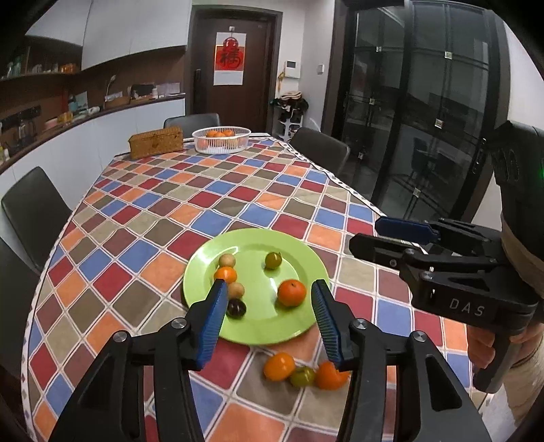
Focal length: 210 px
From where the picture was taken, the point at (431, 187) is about 102cm away.
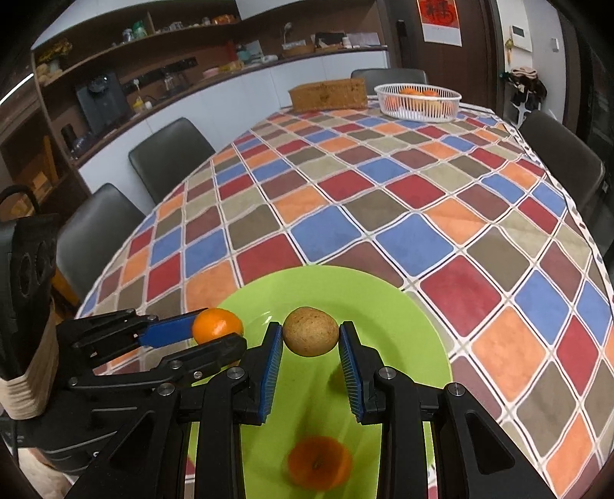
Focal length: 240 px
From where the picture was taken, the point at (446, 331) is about 17cm away.
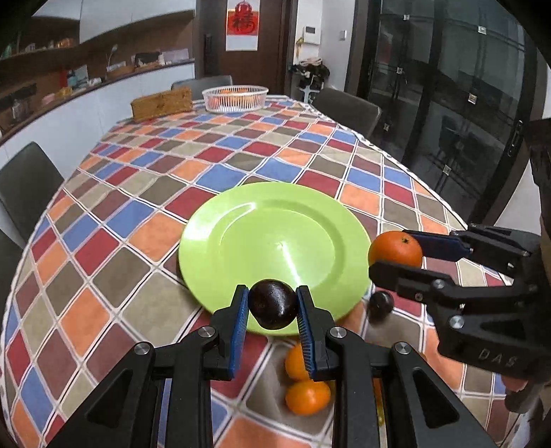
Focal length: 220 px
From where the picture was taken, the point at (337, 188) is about 36cm away.
